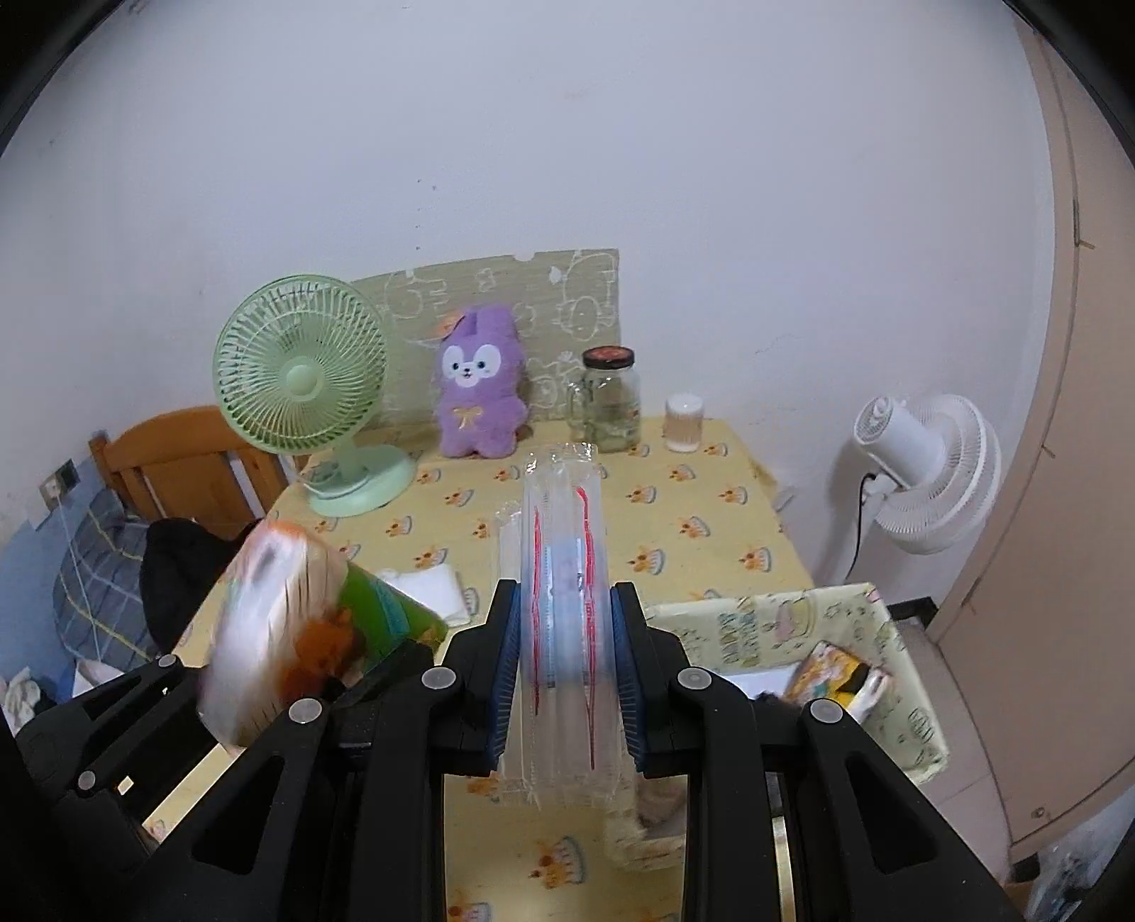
The side of the image the purple plush rabbit must move toward to reach the fabric basket at <916, 681> is the right.
In order to be centred horizontally, the green fan would have to be shifted to the right.
the depth move for the purple plush rabbit to reach the green fan, relative to the camera, is closer
